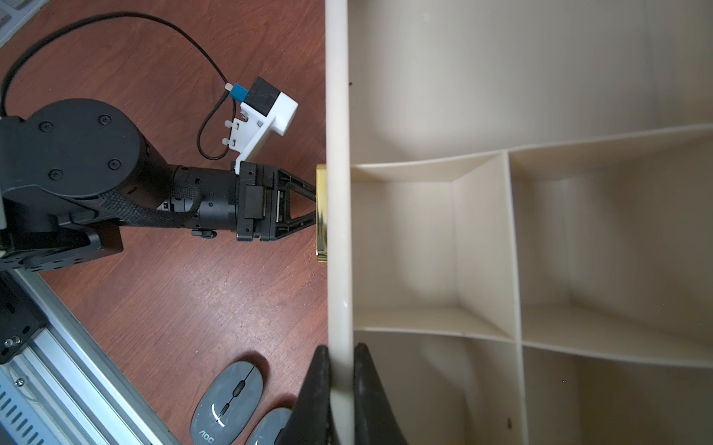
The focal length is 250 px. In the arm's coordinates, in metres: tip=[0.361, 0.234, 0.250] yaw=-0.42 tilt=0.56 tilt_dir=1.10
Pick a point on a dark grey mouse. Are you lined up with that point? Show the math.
Dark grey mouse: pixel (231, 397)
Where the gripper would land: (349, 362)
Gap right in the image ~ -0.137 m
Gap up in the image ~ -0.132 m
Image right, in the arm's axes = (cos(yaw), sin(yaw)) = (cos(-0.42), sin(-0.42)) = (0.913, -0.408)
Image up, in the arm's axes = (-sin(yaw), cos(yaw)) = (0.408, 0.913)
Move = gap right * image right + gap up * image up = -0.137 * (0.913, -0.408) + (-0.132) * (0.408, 0.913) = (-0.179, -0.065) m
Target = tip + move = (0.361, 0.234) + (-0.179, -0.065) = (0.182, 0.169) m
Distance to move = sqrt((-0.179)**2 + (-0.065)**2) = 0.190 m
Lined up (within 0.02 m)? 0.190 >= 0.02, so no
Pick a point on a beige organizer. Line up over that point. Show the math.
Beige organizer: pixel (454, 209)
Where the gripper would land: (349, 362)
Gap right in the image ~ 0.056 m
Gap up in the image ~ 0.060 m
Image right, in the arm's axes = (cos(yaw), sin(yaw)) = (cos(-0.42), sin(-0.42)) = (0.913, -0.408)
Image up, in the arm's axes = (-sin(yaw), cos(yaw)) = (0.408, 0.913)
Move = gap right * image right + gap up * image up = 0.056 * (0.913, -0.408) + 0.060 * (0.408, 0.913) = (0.076, 0.032) m
Target = tip + move = (0.361, 0.234) + (0.076, 0.032) = (0.437, 0.266) m
Distance to move = sqrt(0.076**2 + 0.032**2) = 0.082 m
Lined up before moving (within 0.02 m)? 0.082 >= 0.02, so no
